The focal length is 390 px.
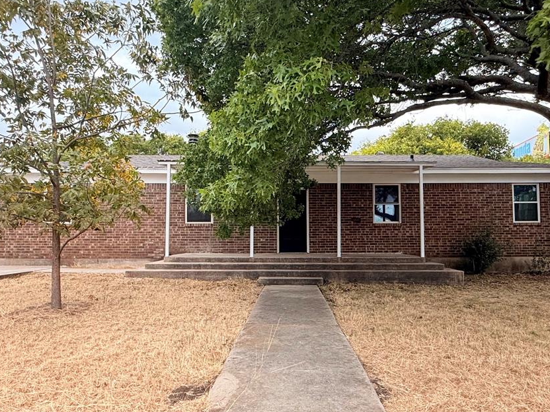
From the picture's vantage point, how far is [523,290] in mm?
7904

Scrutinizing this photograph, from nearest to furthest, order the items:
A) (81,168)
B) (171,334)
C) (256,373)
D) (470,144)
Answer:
(256,373) < (171,334) < (81,168) < (470,144)

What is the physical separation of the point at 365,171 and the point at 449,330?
6630mm

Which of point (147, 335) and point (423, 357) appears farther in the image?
point (147, 335)

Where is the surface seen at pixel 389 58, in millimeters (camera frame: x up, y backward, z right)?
(2470, -6511, 1921)

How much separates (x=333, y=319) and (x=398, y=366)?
5.74ft

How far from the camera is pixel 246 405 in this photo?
2549 millimetres

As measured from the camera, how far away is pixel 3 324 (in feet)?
16.8

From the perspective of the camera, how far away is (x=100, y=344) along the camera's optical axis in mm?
4124

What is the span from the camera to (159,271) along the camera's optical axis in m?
9.38

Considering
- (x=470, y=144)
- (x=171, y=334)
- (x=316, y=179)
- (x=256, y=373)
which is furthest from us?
(x=470, y=144)

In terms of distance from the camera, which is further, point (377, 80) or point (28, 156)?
point (377, 80)

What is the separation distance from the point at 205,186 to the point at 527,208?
9573mm

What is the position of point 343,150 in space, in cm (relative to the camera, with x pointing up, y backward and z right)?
(112, -779, 139)

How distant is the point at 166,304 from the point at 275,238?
5.39 m

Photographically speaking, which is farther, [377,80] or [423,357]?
[377,80]

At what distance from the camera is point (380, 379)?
121 inches

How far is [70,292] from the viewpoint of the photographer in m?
7.49

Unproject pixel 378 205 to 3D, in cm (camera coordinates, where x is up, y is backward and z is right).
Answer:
(0, -1140, 310)

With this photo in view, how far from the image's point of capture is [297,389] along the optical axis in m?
2.80

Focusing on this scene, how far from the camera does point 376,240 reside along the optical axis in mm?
11323

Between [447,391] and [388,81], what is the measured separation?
5063 millimetres

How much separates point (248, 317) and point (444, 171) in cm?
815
